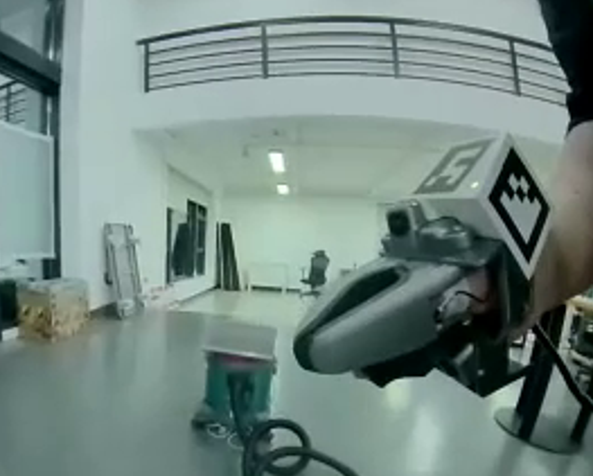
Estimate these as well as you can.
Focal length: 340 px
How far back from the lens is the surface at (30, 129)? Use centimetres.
Roughly 247.9 centimetres.
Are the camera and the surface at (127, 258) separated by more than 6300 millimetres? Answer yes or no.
No.
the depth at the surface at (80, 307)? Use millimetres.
Roughly 2503 millimetres.
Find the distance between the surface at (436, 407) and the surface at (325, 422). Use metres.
Roughly 0.769 metres.
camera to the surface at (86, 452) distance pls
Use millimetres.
Roughly 891 millimetres.
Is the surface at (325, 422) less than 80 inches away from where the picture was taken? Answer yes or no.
Yes.
